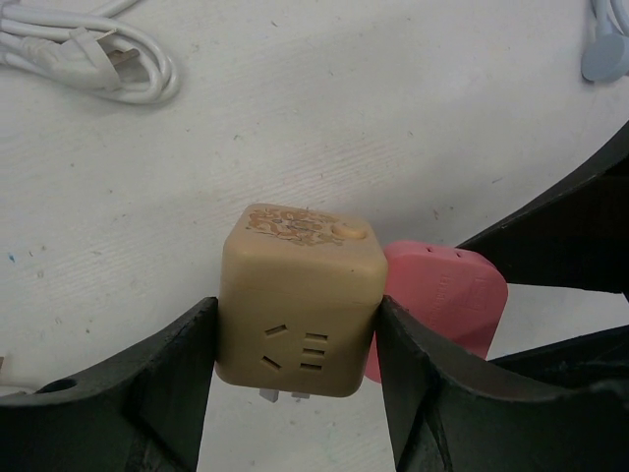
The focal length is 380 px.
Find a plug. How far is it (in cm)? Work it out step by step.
Location: (77, 63)
Opposite edges: (74, 86), (82, 28)
Size in pixels = √((82 - 74)² + (86 - 28)²) = 59 px
Physical size ≈ 3.1 cm
Distance from the camera = focal length × physical size / size in pixels = 380 × 3.1 / 59 = 20.0 cm
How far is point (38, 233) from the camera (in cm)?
23.6
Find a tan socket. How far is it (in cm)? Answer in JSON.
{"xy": [305, 270], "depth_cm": 12.3}
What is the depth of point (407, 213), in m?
0.292
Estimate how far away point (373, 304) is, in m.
0.129
